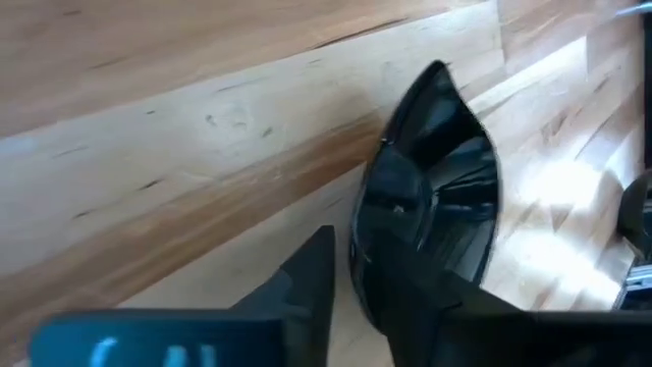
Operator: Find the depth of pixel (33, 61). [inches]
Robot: 2.6
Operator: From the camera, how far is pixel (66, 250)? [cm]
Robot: 7.3
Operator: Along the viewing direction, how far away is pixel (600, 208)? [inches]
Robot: 12.9
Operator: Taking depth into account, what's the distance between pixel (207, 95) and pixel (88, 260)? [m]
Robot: 0.049
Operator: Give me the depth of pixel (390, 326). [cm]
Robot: 8.4
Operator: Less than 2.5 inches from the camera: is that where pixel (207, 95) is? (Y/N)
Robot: N
